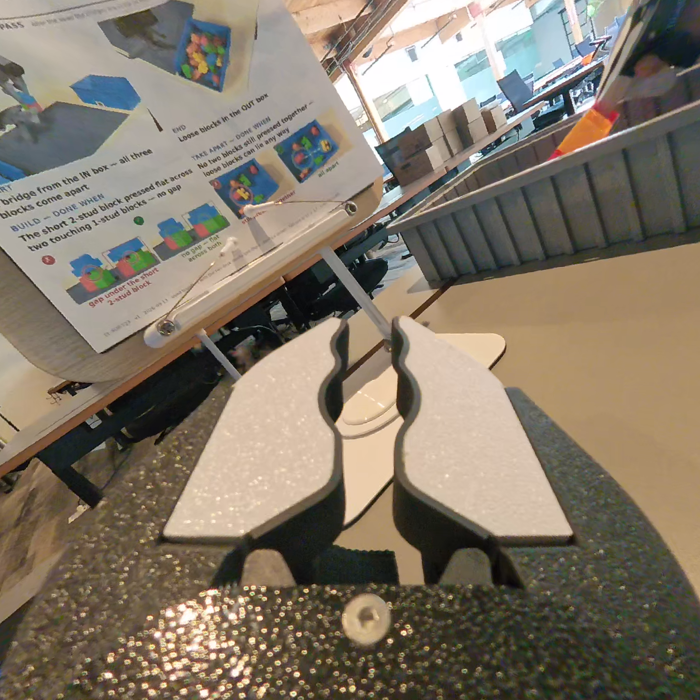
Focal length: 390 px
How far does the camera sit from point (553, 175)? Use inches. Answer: roughly 14.6 in
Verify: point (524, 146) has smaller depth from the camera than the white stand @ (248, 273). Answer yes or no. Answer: no
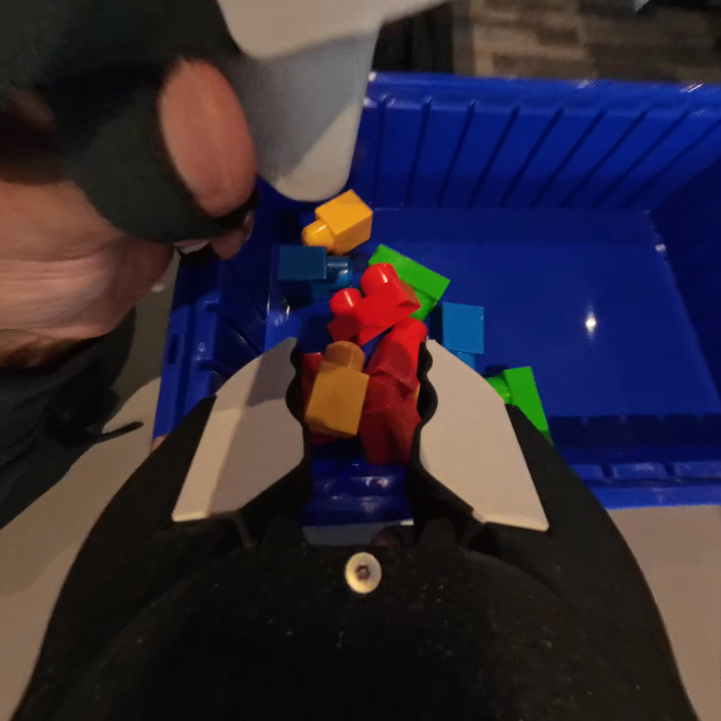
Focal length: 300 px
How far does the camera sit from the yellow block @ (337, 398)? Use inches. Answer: roughly 6.8 in
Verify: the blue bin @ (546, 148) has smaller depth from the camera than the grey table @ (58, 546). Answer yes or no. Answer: no
